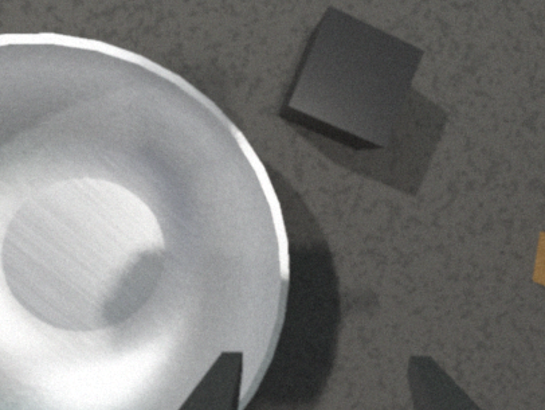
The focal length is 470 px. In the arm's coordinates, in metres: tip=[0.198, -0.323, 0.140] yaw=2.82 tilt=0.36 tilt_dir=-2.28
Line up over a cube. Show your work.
Cube: pixel (351, 82)
Going straight down, the gripper lands at: (279, 268)
Offset right in the picture ≈ 0.023 m
Offset up in the picture ≈ 0.086 m
Picture right, in the arm's axes = (cos(yaw), sin(yaw)) = (cos(2.82), sin(2.82)) = (-0.949, 0.316)
Picture up, in the arm's axes = (-sin(yaw), cos(yaw)) = (-0.316, -0.949)
Move = offset right × picture right + offset up × picture up = 0.023 × (-0.949, 0.316) + 0.086 × (-0.316, -0.949) = (-0.049, -0.074) m
New position = tip + move = (0.198, -0.323) + (-0.049, -0.074) = (0.149, -0.397) m
Distance to move = √((-0.049)² + (-0.074)²) = 0.089 m
Lined up already (within 0.02 m)? 0.089 ≥ 0.02, so no
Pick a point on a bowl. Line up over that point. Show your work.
Bowl: pixel (104, 241)
Going straight down, the gripper lands at: (279, 268)
Offset right in the picture ≈ -0.082 m
Offset up in the picture ≈ 0.014 m
Picture right, in the arm's axes = (cos(yaw), sin(yaw)) = (cos(2.82), sin(2.82)) = (-0.949, 0.316)
Picture up, in the arm's axes = (-sin(yaw), cos(yaw)) = (-0.316, -0.949)
Move = offset right × picture right + offset up × picture up = -0.082 × (-0.949, 0.316) + 0.014 × (-0.316, -0.949) = (0.073, -0.039) m
New position = tip + move = (0.198, -0.323) + (0.073, -0.039) = (0.271, -0.362) m
Distance to move = √(0.073² + (-0.039)²) = 0.083 m
Lined up already (within 0.02 m)? 0.083 ≥ 0.02, so no
